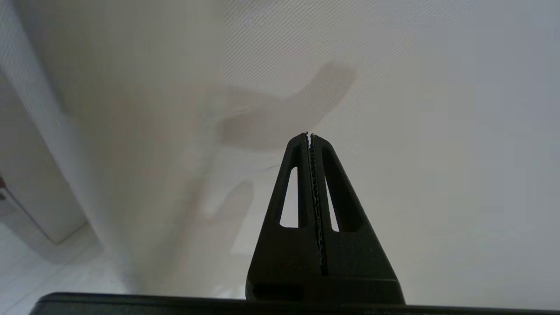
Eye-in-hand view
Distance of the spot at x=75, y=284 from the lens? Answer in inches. Relative to the camera, the spot at x=75, y=284 sits at a depth of 31.6 inches.
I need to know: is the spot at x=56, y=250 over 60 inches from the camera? no
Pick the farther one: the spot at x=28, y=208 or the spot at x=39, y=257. Comparing how far the spot at x=28, y=208 and the spot at x=39, y=257 are from the camera, the farther is the spot at x=39, y=257.
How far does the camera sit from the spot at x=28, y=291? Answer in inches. The range from the camera to the spot at x=28, y=291 is 30.5 inches.
